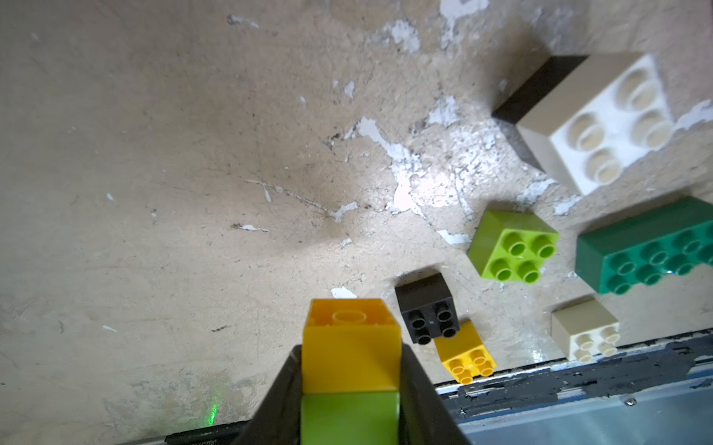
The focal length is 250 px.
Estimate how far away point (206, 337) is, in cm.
18.1
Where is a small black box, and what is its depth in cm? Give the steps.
Location: (424, 297)
Endpoints: (403, 318), (453, 302)
Span in the image = sqrt((453 - 403)**2 + (318 - 302)**2) = 52 px
Actual span ~ 3.1 cm
Distance from the camera = focal length * actual span / span in the image = 250 * 3.1 / 52 = 14.9 cm
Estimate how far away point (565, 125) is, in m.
0.083
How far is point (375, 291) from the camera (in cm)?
16.7
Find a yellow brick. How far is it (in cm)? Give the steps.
Location: (352, 329)
Endpoints: (303, 346), (401, 345)
Span in the image = sqrt((401 - 303)**2 + (346 - 345)**2) = 98 px
Actual span ~ 3.1 cm
Distance from the camera = focal length * actual span / span in the image = 250 * 3.1 / 98 = 7.9 cm
